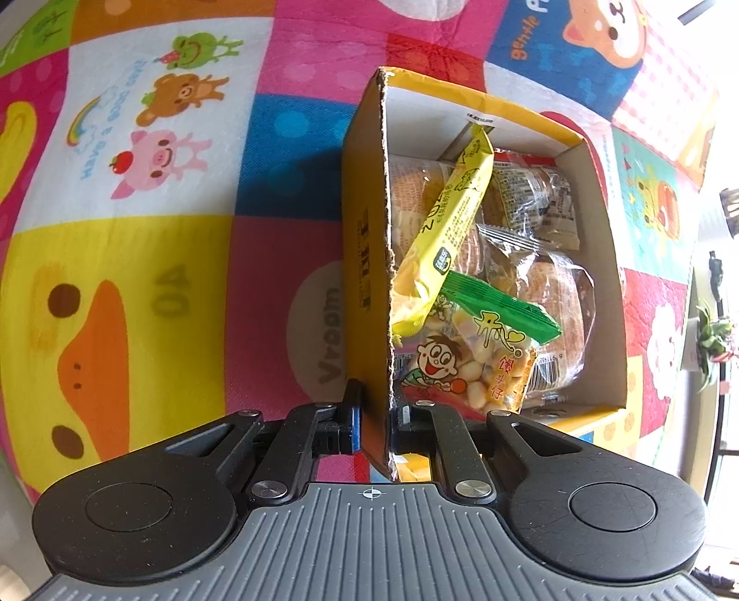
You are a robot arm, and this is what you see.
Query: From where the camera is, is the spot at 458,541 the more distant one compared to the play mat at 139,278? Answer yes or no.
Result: no
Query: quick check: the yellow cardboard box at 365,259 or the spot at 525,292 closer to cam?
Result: the yellow cardboard box at 365,259
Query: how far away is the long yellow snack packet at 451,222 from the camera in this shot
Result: about 15.7 centimetres
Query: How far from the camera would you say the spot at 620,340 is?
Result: about 17.2 centimetres
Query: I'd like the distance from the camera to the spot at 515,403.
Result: about 14.7 centimetres
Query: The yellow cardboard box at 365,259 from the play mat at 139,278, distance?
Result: about 13.3 centimetres
